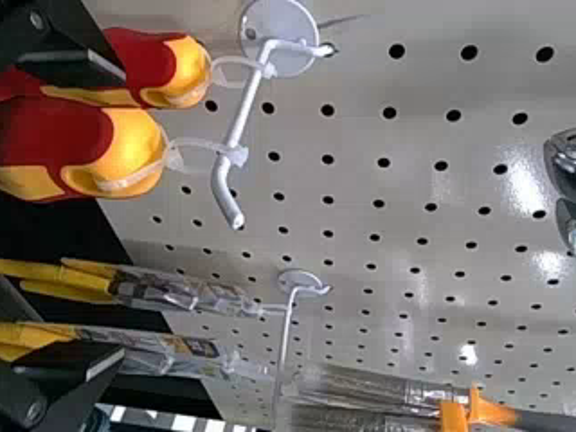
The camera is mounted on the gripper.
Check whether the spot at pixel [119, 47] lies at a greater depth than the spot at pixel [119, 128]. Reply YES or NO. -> YES
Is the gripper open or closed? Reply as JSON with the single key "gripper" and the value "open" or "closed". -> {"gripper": "open"}
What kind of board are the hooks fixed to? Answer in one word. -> Pegboard
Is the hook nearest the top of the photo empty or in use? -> In use, with items hanging on it
